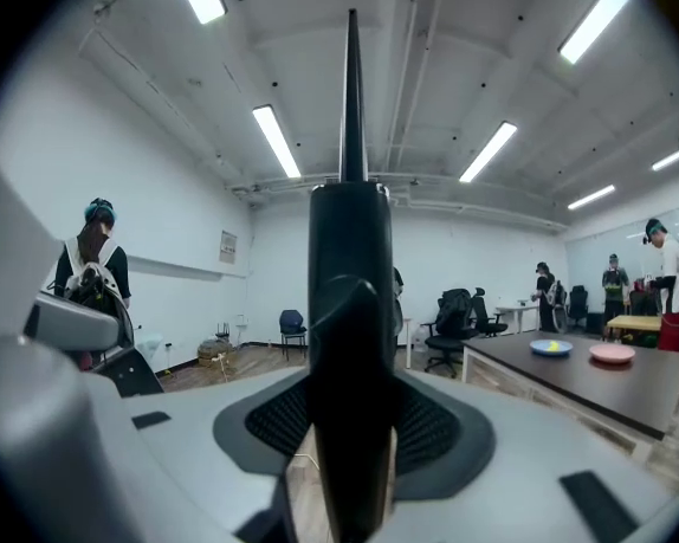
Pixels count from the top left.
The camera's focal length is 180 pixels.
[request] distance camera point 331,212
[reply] Approximately 7 centimetres.
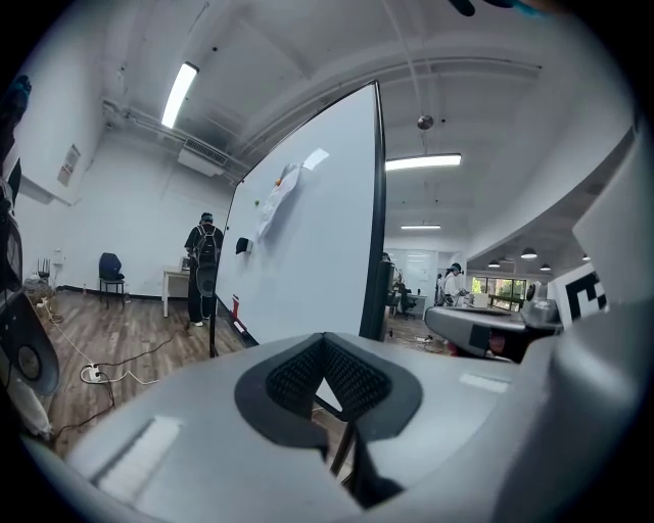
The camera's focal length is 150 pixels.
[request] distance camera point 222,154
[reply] Approximately 220 centimetres.
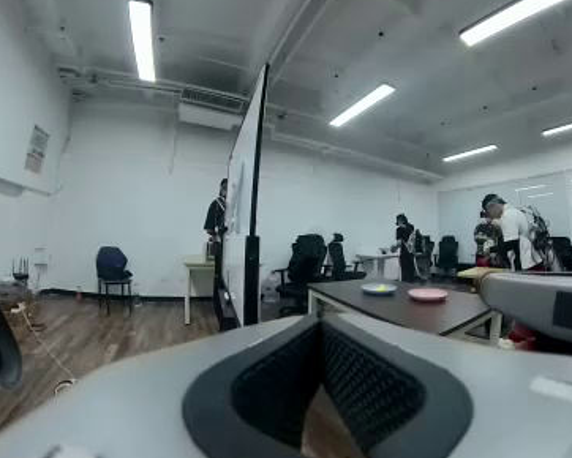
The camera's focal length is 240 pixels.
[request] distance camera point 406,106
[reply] Approximately 356 centimetres.
